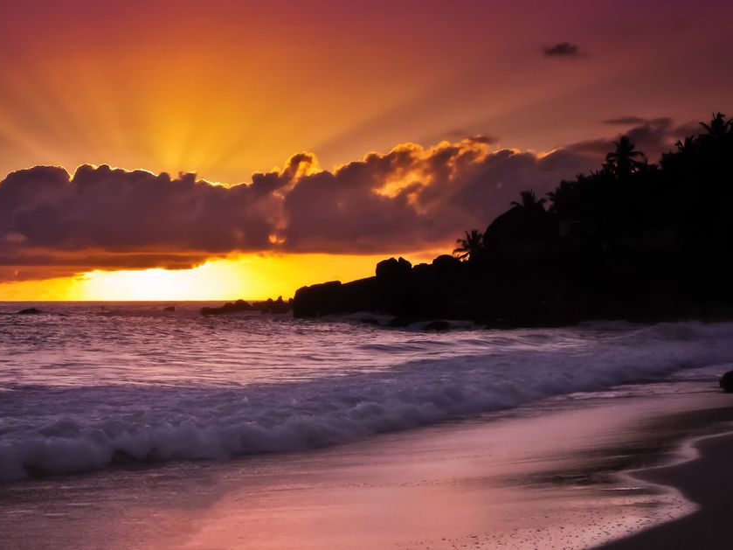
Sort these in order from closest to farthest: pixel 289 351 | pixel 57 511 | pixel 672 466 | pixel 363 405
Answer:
pixel 57 511 → pixel 672 466 → pixel 363 405 → pixel 289 351

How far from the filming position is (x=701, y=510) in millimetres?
6015

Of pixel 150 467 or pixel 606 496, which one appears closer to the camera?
pixel 606 496

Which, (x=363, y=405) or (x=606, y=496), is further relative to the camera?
(x=363, y=405)

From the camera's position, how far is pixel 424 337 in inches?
1389

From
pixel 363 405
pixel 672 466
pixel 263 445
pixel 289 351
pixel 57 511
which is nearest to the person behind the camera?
pixel 57 511

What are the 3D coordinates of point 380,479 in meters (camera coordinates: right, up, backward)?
(0.14, -2.04, -7.72)

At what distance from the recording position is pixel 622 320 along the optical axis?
4787cm

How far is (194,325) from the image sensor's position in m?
50.4

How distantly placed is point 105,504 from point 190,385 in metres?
8.60

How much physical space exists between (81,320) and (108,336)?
29.0 m

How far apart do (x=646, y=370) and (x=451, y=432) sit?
10.7 metres

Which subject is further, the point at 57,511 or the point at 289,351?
the point at 289,351

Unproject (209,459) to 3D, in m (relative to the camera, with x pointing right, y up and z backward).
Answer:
(-1.88, -2.21, -9.17)

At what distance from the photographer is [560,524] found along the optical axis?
5682 millimetres

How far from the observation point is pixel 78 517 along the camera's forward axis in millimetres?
6268

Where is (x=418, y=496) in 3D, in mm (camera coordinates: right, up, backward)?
(449, -1942, -6835)

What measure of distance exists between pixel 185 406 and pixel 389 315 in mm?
49000

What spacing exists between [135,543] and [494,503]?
113 inches

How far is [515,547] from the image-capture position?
5.10 metres

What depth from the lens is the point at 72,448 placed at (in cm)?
858

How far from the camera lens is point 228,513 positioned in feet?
20.9

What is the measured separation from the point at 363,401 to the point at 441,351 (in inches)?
549
